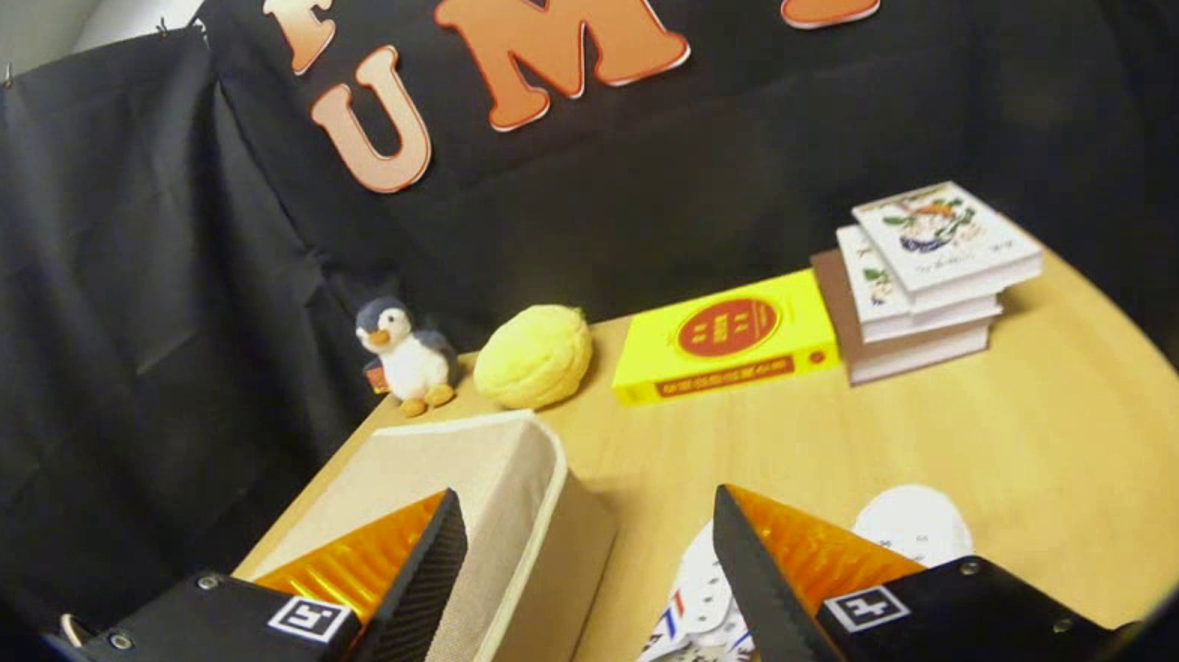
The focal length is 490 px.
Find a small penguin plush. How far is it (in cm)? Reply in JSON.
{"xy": [418, 353], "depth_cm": 77.7}
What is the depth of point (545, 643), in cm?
25.2
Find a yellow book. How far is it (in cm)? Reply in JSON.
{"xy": [751, 334], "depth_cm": 52.7}
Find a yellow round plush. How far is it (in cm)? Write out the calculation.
Position in the image: (538, 353)
Endpoints: (478, 356), (591, 356)
Apparent size = 591 - 478 = 113 px
Real size ≈ 14.6 cm
Depth = focal length · real size / apparent size = 490 · 14.6 / 113 = 63.3 cm
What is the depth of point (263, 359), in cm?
103.3
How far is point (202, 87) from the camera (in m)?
0.885
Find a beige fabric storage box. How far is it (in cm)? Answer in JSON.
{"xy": [490, 458], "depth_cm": 31.7}
